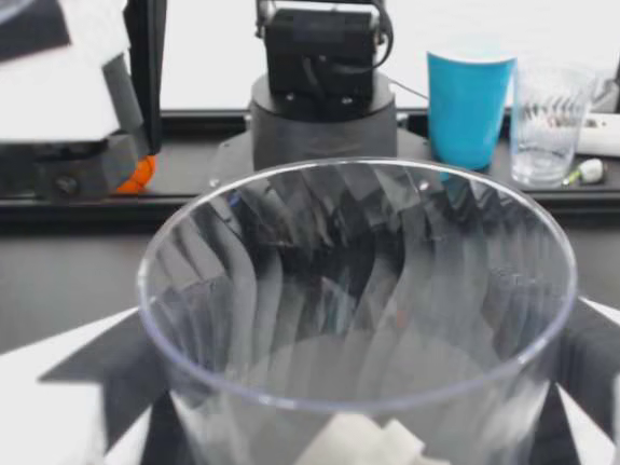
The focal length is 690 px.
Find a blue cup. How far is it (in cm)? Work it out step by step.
Pixel: (468, 85)
Edge pixels: (429, 107), (502, 113)
Apparent span = sqrt((502 - 429)**2 + (113 - 107)**2) = 73 px
Actual span ~ 6.7 cm
Depth = focal length * actual span / apparent span = 690 * 6.7 / 73 = 63.3 cm
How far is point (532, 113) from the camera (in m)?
0.613
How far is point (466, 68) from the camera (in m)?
0.595
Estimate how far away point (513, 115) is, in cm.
63.4
